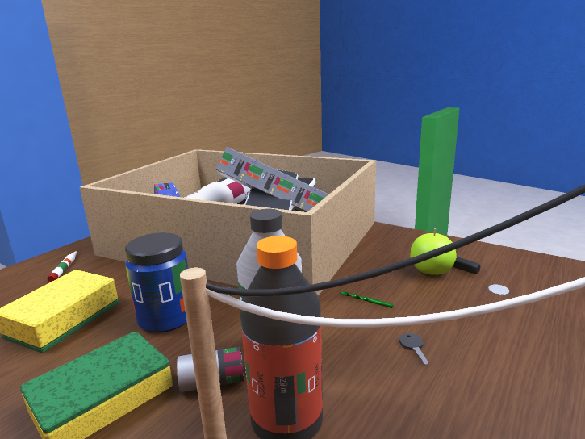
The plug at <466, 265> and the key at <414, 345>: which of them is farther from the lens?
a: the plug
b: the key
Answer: a: the plug
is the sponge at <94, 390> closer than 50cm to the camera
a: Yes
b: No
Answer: a: Yes
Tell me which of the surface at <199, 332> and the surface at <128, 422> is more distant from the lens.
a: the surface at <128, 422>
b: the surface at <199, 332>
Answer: a: the surface at <128, 422>
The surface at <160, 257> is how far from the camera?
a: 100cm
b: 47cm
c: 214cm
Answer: b: 47cm
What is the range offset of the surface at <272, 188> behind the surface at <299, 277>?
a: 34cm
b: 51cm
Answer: a: 34cm
